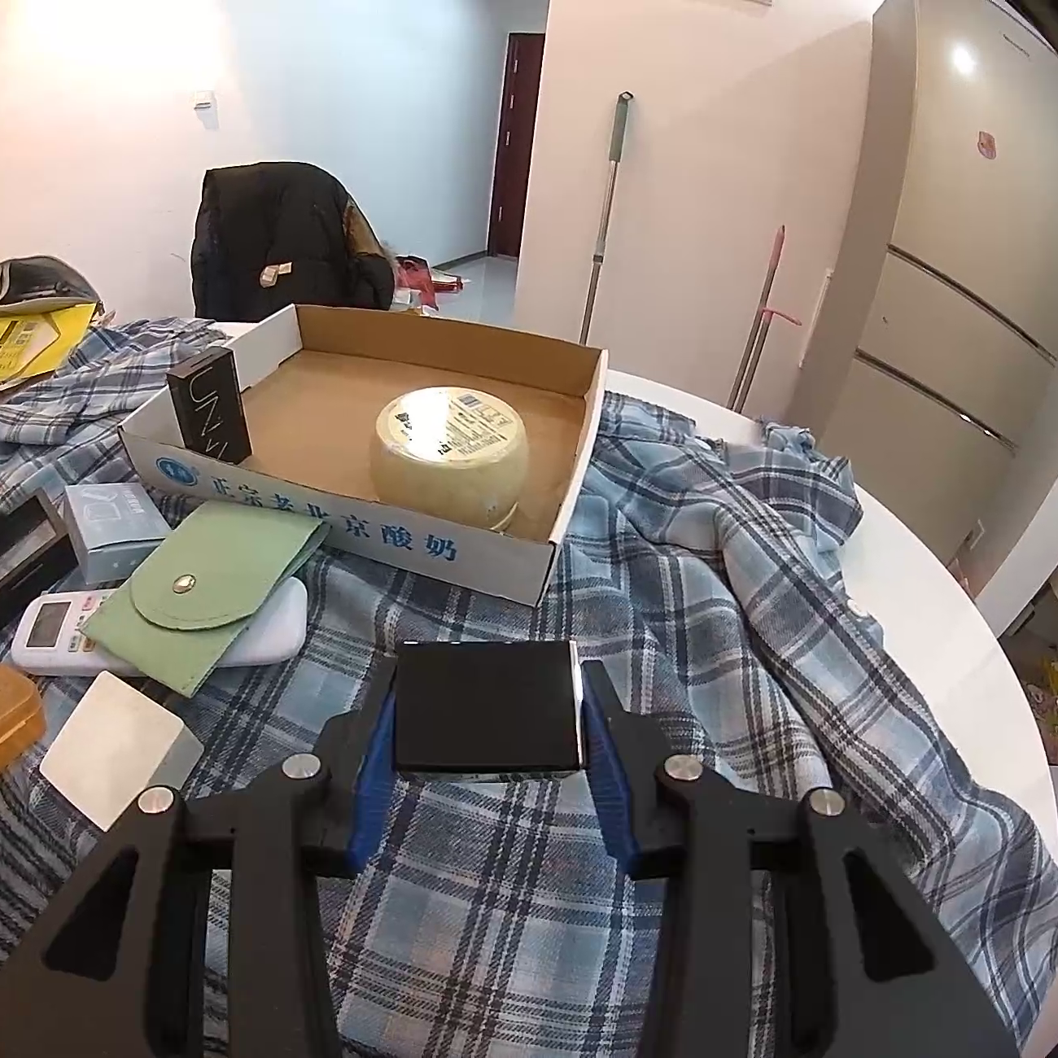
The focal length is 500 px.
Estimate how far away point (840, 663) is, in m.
0.16
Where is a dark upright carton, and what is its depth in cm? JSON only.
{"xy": [211, 412], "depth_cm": 22.6}
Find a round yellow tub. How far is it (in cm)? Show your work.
Pixel: (451, 456)
Endpoints: (379, 439), (527, 469)
Apparent size = √((527 - 379)² + (469 - 439)²) = 151 px
Actual size ≈ 6.3 cm
Depth = focal length × actual size / apparent size = 500 × 6.3 / 151 = 20.9 cm
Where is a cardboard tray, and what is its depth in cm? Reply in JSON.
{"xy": [341, 522], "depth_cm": 20.3}
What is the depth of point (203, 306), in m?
1.23
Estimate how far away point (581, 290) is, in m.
1.39
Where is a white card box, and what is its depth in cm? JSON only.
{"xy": [117, 745], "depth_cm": 12.0}
